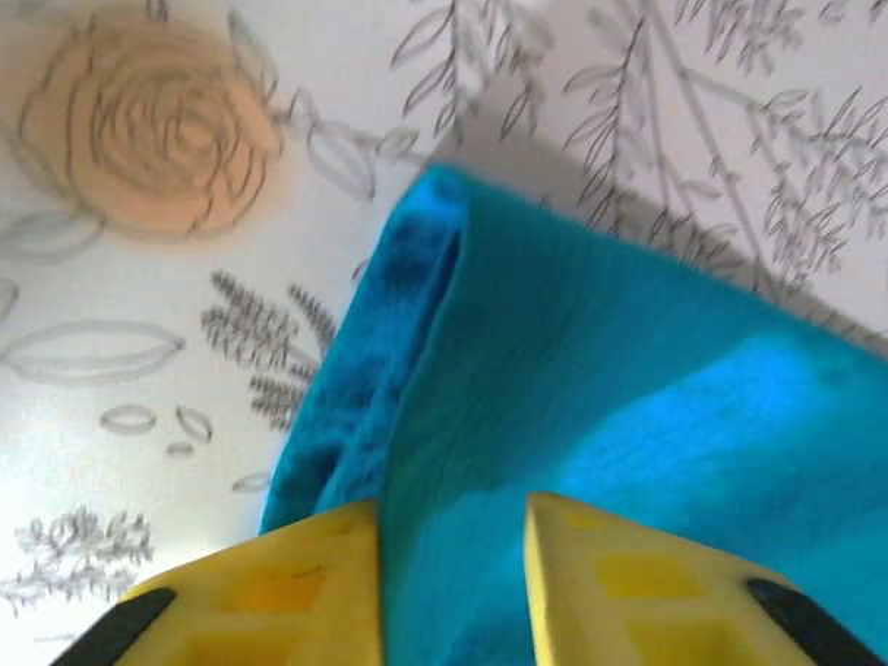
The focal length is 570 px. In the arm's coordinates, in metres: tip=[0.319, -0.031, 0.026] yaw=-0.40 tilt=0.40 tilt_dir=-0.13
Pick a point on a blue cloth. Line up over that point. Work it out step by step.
Blue cloth: pixel (520, 352)
Spot straight below the gripper: (445, 501)
Error right in the image: about 0.014 m
Error up in the image: about 0.026 m
Image right, in the arm's axes = (cos(yaw), sin(yaw)) = (cos(-0.40), sin(-0.40)) = (0.921, -0.389)
Image up, in the arm's axes = (-sin(yaw), cos(yaw)) = (0.389, 0.921)
Move = error right * image right + error up * image up = 0.014 * (0.921, -0.389) + 0.026 * (0.389, 0.921) = (0.023, 0.018) m
Goal = tip + move = (0.319, -0.031) + (0.023, 0.018) = (0.342, -0.013) m
Distance to move = sqrt(0.023^2 + 0.018^2) = 0.029 m
Lined up before moving (within 0.02 m)? 0.029 >= 0.02, so no
